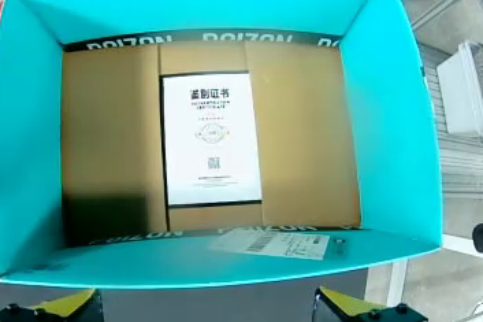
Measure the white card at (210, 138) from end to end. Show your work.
Real size: about 16.5 cm
Opposite edges: (207, 74), (214, 204)
Size in the image = sqrt((214 - 207)^2 + (204 - 74)^2) = 130 px
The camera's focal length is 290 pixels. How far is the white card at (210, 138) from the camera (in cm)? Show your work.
Depth = focal length * real size / size in the image = 290 * 16.5 / 130 = 36.8 cm
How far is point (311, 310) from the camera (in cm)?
35.1
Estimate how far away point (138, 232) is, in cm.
34.8
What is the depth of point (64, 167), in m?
0.343
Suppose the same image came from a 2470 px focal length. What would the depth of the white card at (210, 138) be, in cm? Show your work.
Depth = focal length * real size / size in the image = 2470 * 16.5 / 130 = 313.5 cm
